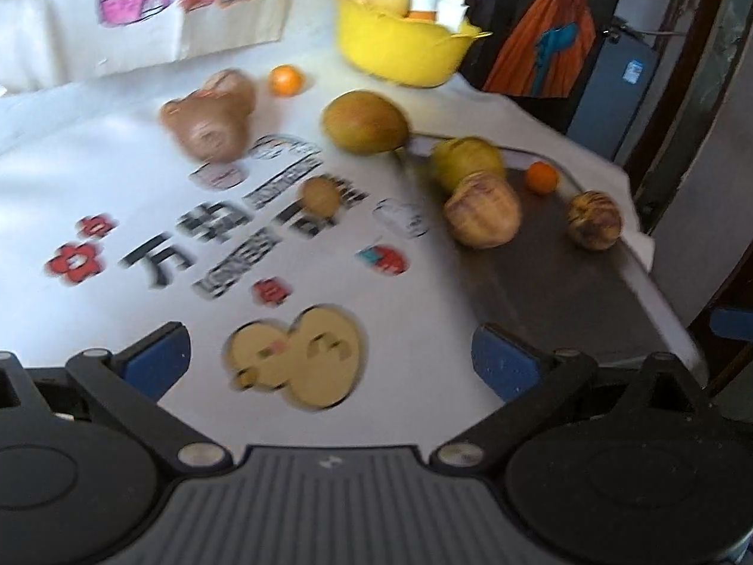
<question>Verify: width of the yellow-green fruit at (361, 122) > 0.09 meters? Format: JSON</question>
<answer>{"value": false}</answer>
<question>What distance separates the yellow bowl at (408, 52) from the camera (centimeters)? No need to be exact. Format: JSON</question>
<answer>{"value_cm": 50}</answer>
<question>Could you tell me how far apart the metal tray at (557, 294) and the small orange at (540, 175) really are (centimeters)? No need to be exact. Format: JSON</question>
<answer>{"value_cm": 15}</answer>
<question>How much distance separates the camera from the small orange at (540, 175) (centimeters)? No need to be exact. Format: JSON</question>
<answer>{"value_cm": 38}</answer>
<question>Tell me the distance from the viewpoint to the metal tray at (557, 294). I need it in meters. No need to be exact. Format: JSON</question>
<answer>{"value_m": 0.28}</answer>
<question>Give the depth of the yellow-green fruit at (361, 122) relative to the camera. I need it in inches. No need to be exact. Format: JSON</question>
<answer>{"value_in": 13}</answer>
